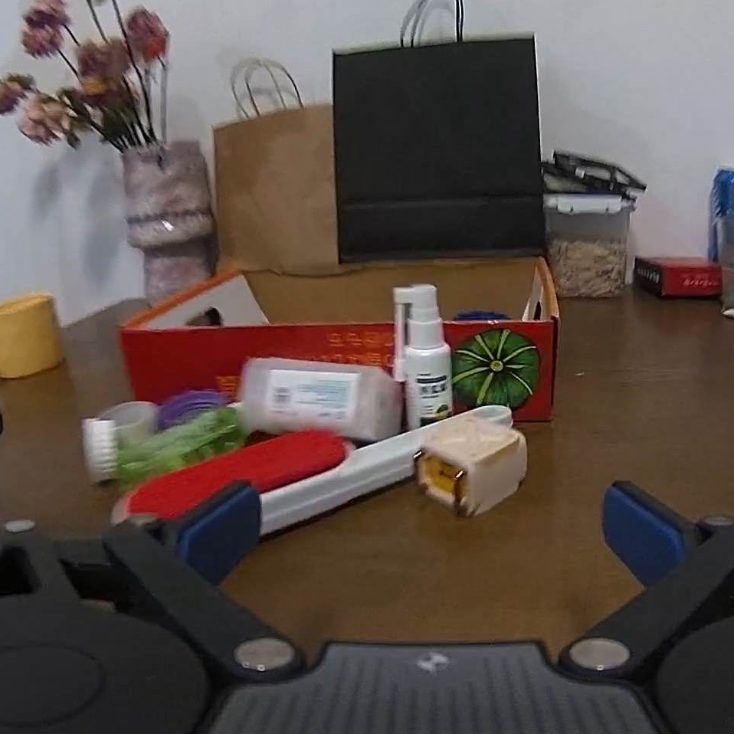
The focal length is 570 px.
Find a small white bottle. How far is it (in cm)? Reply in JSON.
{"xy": [423, 354], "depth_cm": 33.9}
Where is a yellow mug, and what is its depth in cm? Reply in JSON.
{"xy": [22, 326], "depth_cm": 50.3}
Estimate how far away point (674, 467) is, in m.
0.307
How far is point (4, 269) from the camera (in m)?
0.936
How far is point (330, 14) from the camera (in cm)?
70.3
